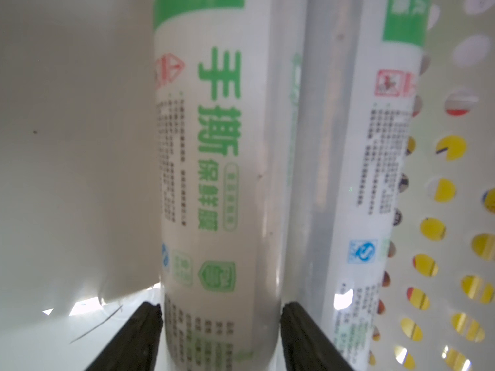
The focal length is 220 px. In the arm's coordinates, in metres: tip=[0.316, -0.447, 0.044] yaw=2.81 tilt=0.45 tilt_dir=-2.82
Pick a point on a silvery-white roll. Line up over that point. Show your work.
Silvery-white roll: at (214, 164)
Going straight down, the gripper lands at: (221, 312)
Offset right in the picture ≈ -0.011 m
Offset up in the picture ≈ 0.063 m
Picture right, in the arm's axes = (cos(yaw), sin(yaw)) = (cos(2.81), sin(2.81)) = (-0.946, 0.326)
Picture up, in the arm's axes = (-sin(yaw), cos(yaw)) = (-0.326, -0.946)
Move = offset right × picture right + offset up × picture up = -0.011 × (-0.946, 0.326) + 0.063 × (-0.326, -0.946) = (-0.010, -0.063) m
Target = tip + move = (0.316, -0.447) + (-0.010, -0.063) = (0.306, -0.510) m
Length of the move = √((-0.010)² + (-0.063)²) = 0.064 m
Lined up already (within 0.02 m)? 0.064 ≥ 0.02, so no
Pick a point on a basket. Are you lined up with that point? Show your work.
Basket: at (468, 231)
Going straight down, the gripper lands at: (221, 312)
Offset right in the picture ≈ 0.081 m
Offset up in the picture ≈ 0.038 m
Picture right, in the arm's axes = (cos(yaw), sin(yaw)) = (cos(2.81), sin(2.81)) = (-0.946, 0.326)
Picture up, in the arm's axes = (-sin(yaw), cos(yaw)) = (-0.326, -0.946)
Move = offset right × picture right + offset up × picture up = 0.081 × (-0.946, 0.326) + 0.038 × (-0.326, -0.946) = (-0.089, -0.010) m
Target = tip + move = (0.316, -0.447) + (-0.089, -0.010) = (0.227, -0.457) m
Length of the move = √((-0.089)² + (-0.010)²) = 0.090 m
Lined up (within 0.02 m)? 0.090 ≥ 0.02, so no
